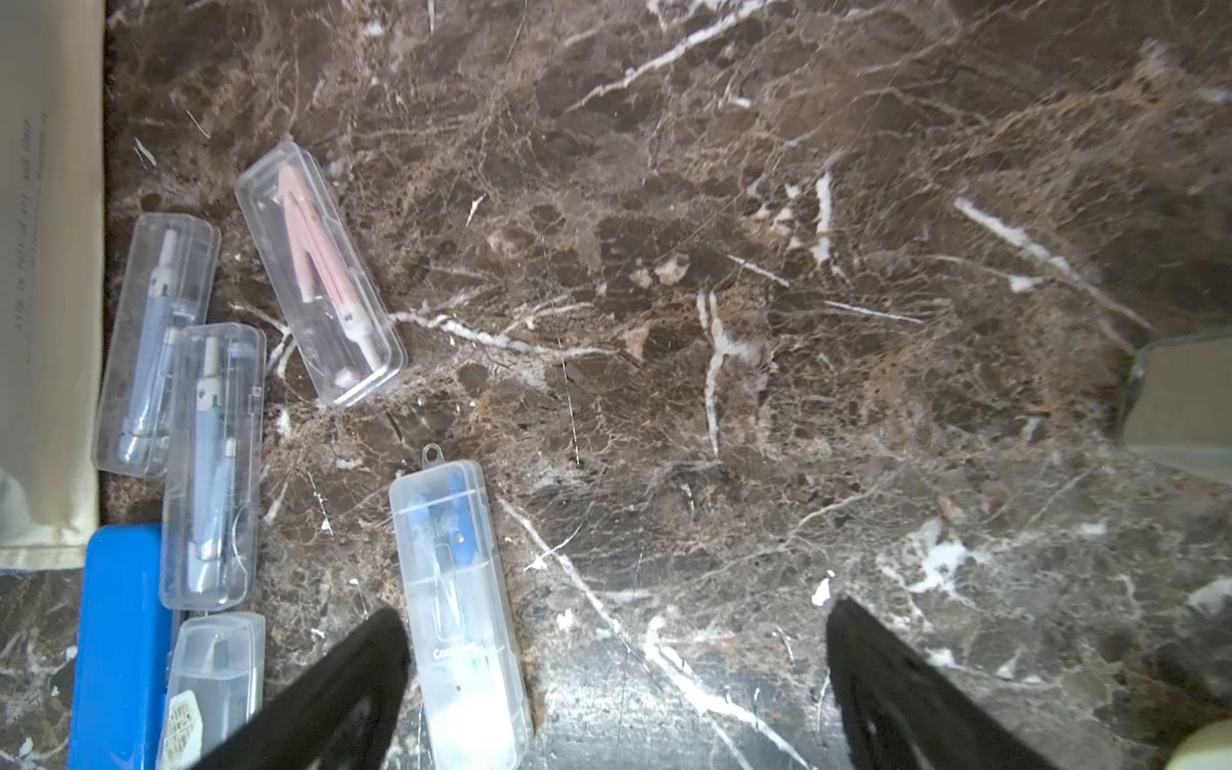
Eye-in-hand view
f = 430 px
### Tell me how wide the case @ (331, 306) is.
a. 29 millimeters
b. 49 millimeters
b.

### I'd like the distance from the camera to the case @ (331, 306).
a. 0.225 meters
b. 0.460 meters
a.

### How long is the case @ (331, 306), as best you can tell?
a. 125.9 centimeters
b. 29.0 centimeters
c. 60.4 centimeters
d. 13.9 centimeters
d.

